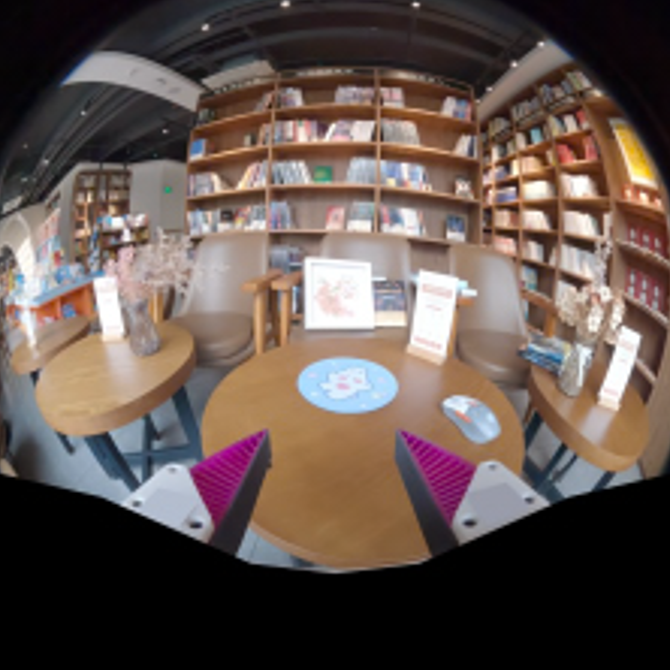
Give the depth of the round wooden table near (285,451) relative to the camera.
~35.5 cm
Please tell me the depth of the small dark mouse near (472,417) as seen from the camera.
~38.3 cm
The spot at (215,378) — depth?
~143.0 cm
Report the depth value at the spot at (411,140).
~156.9 cm
